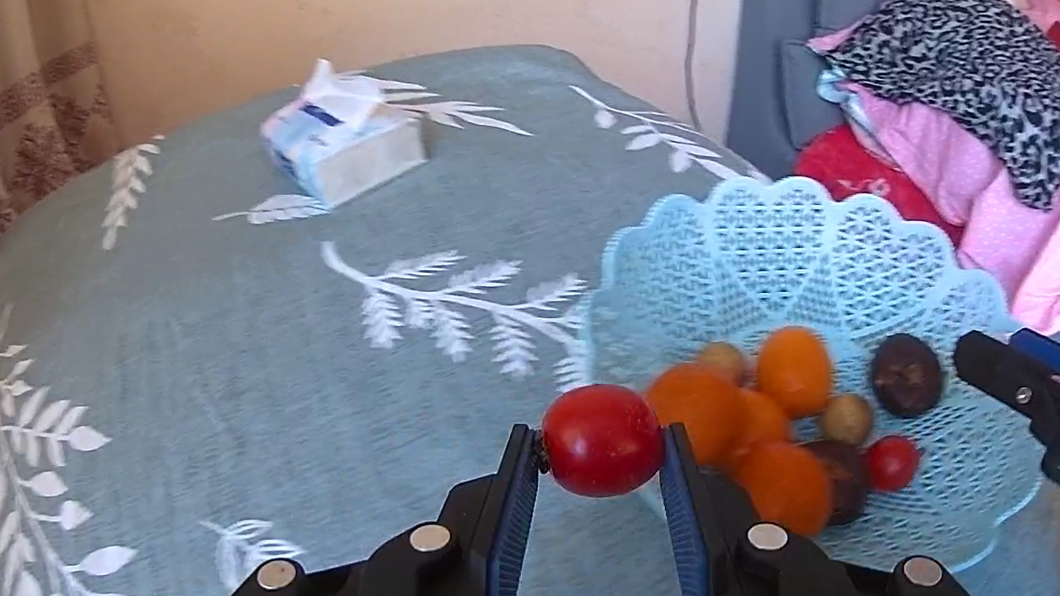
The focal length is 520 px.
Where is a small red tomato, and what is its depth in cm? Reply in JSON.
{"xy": [600, 433], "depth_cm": 11.0}
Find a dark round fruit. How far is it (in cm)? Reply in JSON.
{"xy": [905, 368], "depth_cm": 21.3}
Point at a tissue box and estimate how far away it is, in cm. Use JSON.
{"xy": [333, 159], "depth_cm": 31.8}
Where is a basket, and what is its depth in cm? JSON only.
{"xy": [751, 262], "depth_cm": 27.3}
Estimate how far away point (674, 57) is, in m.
1.37
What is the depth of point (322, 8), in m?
0.84
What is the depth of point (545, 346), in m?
0.26
